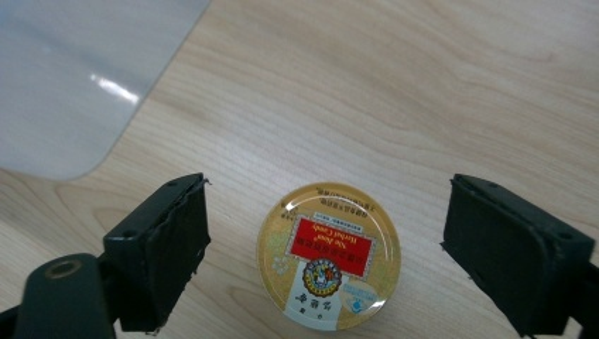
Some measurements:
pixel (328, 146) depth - 184mm
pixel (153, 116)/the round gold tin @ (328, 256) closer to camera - the round gold tin @ (328, 256)
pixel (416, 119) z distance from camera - 189mm
